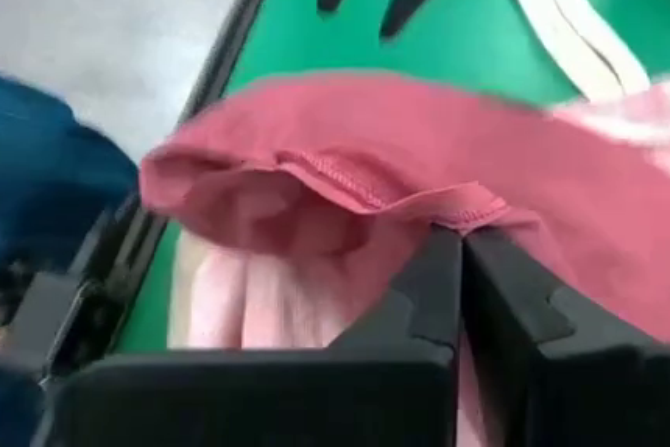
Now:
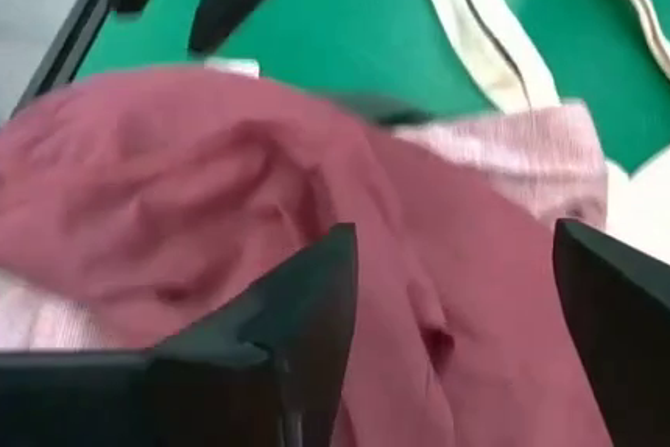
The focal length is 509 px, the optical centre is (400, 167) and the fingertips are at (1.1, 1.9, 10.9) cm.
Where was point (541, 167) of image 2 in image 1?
[659, 137]
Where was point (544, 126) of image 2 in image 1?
[656, 102]
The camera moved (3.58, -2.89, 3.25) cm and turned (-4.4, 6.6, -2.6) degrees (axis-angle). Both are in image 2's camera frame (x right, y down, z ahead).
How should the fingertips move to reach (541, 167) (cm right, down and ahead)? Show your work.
Match in image 1: (659, 137)
Lens distortion: small
Corrected for the turn = (659, 137) rotated by (4.4, -6.6, 2.6) degrees = (592, 110)
Disparity in y = 110 − 167 = -57 px
Pixels from centre = 110 − 167 = -57 px
Depth = (focal length × move down − pixels from centre × move ahead) ÷ disparity = (509 × (-2.89) − (-57) × 3.25) ÷ (-57) = (-1471.01 − (-185.25)) ÷ (-57) = -1285.76 ÷ (-57) = 22.6 cm
Right of the camera = (x − centre x) × depth ÷ focal length = (541 − 400) × 22.6 ÷ 509 = 6.3 cm
Down from the camera = (y − centre y) × depth ÷ focal length = (167 − 167) × 22.6 ÷ 509 = 0.0 cm
From the fingertips = (right, down, depth) − fingertips = (6.3, 0.0, 22.6) − (1.1, 1.9, 10.9) = (5.2, -1.9, 11.7) cm
Between the fingers? no
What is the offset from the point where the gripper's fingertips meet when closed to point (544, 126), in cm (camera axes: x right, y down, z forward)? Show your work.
Match in image 1: (656, 102)
Lens distortion: small
Corrected for the turn = (656, 102) rotated by (4.4, -6.6, 2.6) degrees = (592, 76)
Disparity in y = 76 − 126 = -50 px
Pixels from centre = 76 − 167 = -91 px
Depth = (focal length × move down − pixels from centre × move ahead) ÷ disparity = (509 × (-2.89) − (-91) × 3.25) ÷ (-50) = (-1471.01 − (-295.75)) ÷ (-50) = -1175.26 ÷ (-50) = 23.5 cm
Right of the camera = (x − centre x) × depth ÷ focal length = (544 − 400) × 23.5 ÷ 509 = 6.6 cm
Down from the camera = (y − centre y) × depth ÷ focal length = (126 − 167) × 23.5 ÷ 509 = -1.9 cm
From the fingertips = (right, down, depth) − fingertips = (6.6, -1.9, 23.5) − (1.1, 1.9, 10.9) = (5.5, -3.8, 12.6) cm
Between the fingers? no
